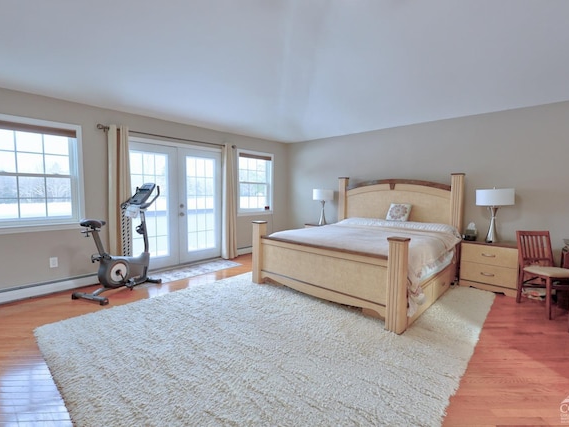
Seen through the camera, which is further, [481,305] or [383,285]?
[481,305]

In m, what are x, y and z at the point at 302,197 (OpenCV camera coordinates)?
(0.38, -0.34, 6.17)

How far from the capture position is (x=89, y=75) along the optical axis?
302 centimetres

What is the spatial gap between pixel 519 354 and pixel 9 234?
5.05 metres

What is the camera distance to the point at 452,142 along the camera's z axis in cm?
424

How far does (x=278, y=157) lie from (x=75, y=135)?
3.66 m

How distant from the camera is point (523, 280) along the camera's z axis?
3.34 m

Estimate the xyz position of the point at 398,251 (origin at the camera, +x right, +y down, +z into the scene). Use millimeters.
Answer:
(983, 330, 2500)

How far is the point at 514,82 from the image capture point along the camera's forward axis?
328 centimetres

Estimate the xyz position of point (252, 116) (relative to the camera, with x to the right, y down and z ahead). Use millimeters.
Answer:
(-514, -1540, 4527)

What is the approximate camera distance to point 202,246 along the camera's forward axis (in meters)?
5.04

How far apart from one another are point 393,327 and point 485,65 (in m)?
2.88

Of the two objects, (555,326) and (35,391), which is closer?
(35,391)

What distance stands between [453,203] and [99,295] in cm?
481

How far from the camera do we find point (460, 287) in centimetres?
380

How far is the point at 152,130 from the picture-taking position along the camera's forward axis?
167 inches

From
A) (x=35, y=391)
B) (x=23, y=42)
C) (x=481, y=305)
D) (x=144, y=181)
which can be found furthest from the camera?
(x=144, y=181)

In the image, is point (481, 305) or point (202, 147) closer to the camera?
point (481, 305)

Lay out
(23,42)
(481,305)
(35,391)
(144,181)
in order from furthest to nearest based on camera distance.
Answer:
(144,181) > (481,305) > (23,42) > (35,391)

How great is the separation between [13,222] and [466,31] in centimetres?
510

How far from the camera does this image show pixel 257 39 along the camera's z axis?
114 inches

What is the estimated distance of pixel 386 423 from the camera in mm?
1562

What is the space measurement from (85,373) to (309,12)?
11.2 feet
